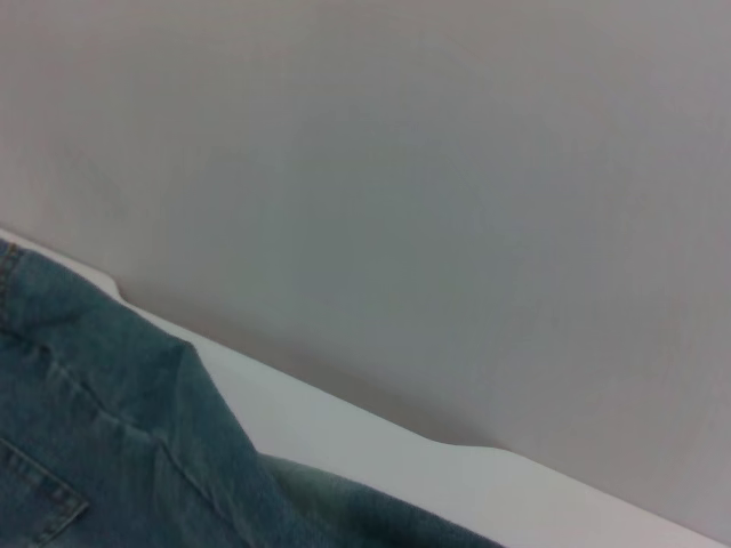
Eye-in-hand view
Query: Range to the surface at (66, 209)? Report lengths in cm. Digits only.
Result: 64.6
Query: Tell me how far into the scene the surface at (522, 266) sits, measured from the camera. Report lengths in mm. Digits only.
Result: 412
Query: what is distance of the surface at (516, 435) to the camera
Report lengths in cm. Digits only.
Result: 45.9
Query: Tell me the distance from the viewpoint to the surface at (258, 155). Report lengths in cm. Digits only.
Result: 49.2
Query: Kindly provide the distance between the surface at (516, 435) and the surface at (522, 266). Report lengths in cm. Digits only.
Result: 12.1
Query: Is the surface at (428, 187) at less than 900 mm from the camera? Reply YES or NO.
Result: YES
